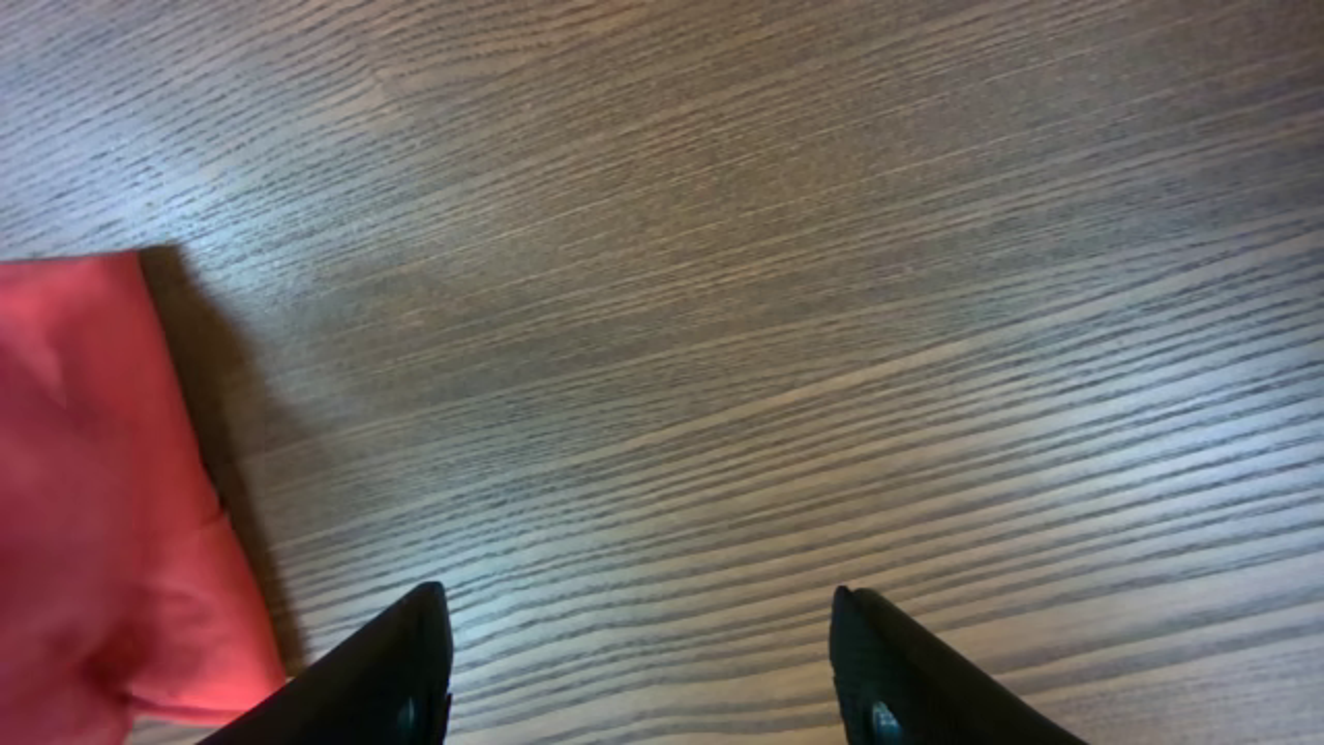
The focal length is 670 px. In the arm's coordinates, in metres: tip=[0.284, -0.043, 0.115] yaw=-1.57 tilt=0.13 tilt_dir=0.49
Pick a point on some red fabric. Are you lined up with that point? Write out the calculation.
Red fabric: at (135, 632)
Where the gripper would land: (682, 356)
Gap right in the picture ≈ -0.210 m
Gap up in the picture ≈ -0.115 m
Picture right, in the arm's axes = (cos(yaw), sin(yaw)) = (cos(-1.57), sin(-1.57)) = (0.001, -1.000)
Picture up, in the arm's axes = (-sin(yaw), cos(yaw)) = (1.000, 0.001)
Move = gap right × picture right + gap up × picture up = -0.210 × (0.001, -1.000) + (-0.115) × (1.000, 0.001) = (-0.115, 0.210) m
Goal = tip + move = (0.284, -0.043) + (-0.115, 0.210) = (0.169, 0.167) m
Distance to move = √((-0.115)² + 0.210²) = 0.239 m
Lined up (within 0.02 m)? 0.239 ≥ 0.02, so no
